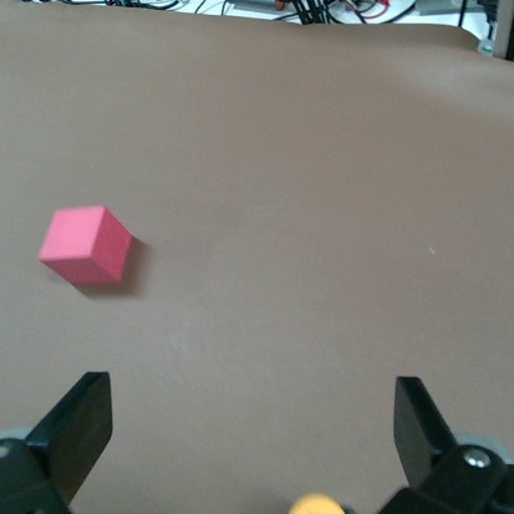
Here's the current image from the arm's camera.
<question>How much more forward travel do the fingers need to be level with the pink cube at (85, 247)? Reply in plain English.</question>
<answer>The approach-axis offset between the TCP and the pink cube at (85, 247) is 30.4 cm.</answer>
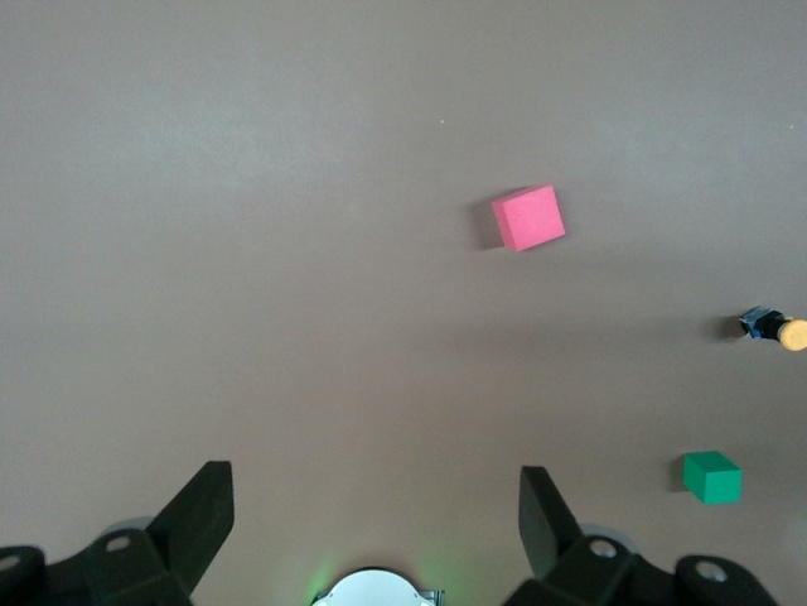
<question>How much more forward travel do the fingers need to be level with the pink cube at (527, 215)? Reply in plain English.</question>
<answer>The approach-axis offset between the TCP and the pink cube at (527, 215) is 40.3 cm.</answer>
